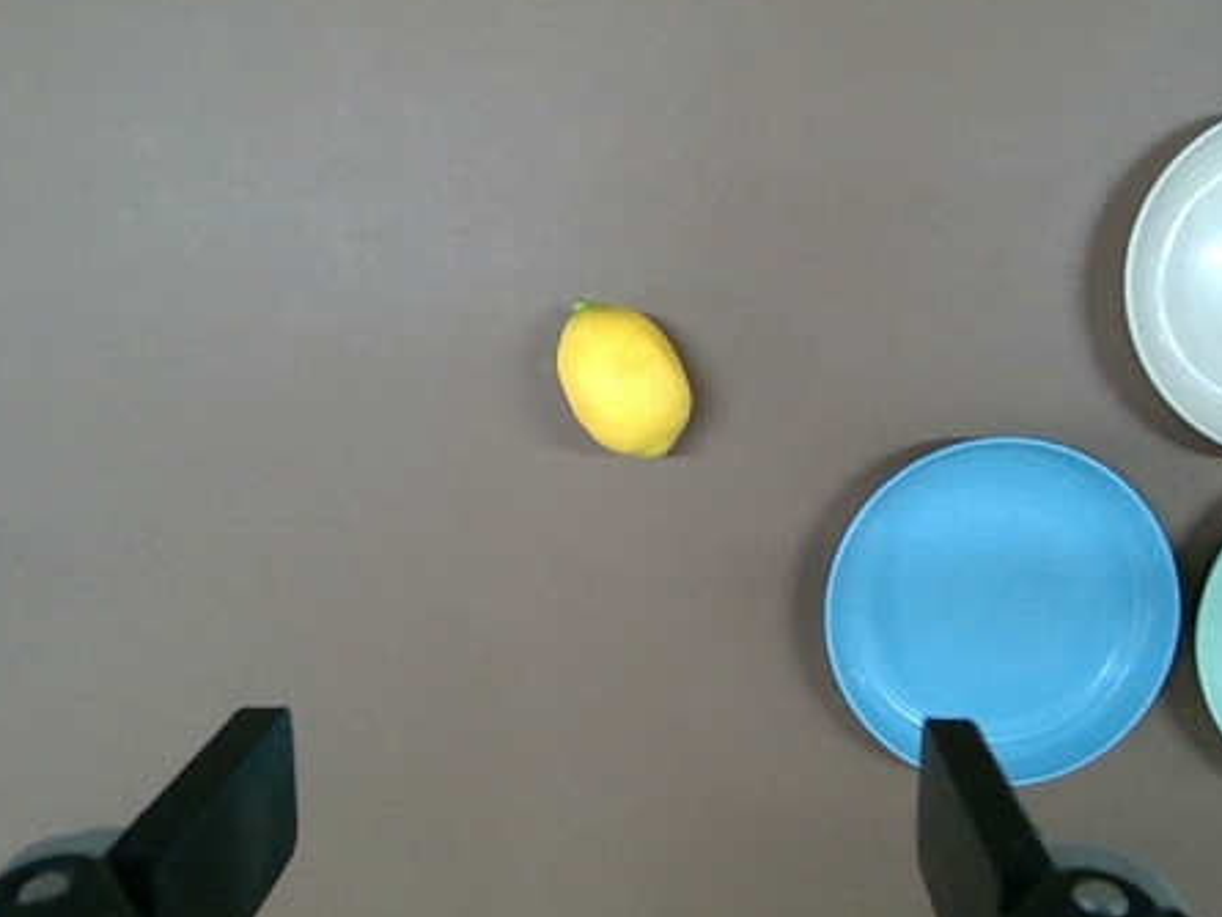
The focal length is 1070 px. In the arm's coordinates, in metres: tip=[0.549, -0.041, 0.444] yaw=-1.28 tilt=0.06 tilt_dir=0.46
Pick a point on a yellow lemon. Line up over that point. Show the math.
Yellow lemon: pixel (621, 372)
Going straight down, the gripper lands at: (668, 455)
Error right in the picture: about -0.021 m
Error up in the picture: about 0.050 m
Picture right, in the arm's axes = (cos(yaw), sin(yaw)) = (cos(-1.28), sin(-1.28)) = (0.287, -0.958)
Picture up, in the arm's axes = (-sin(yaw), cos(yaw)) = (0.958, 0.287)
Move = error right * picture right + error up * picture up = -0.021 * (0.287, -0.958) + 0.050 * (0.958, 0.287) = (0.042, 0.034) m
Target = tip + move = (0.549, -0.041) + (0.042, 0.034) = (0.591, -0.007) m
Distance to move = sqrt(0.042^2 + 0.034^2) = 0.054 m
Already lined up (within 0.02 m)? 0.054 >= 0.02, so no
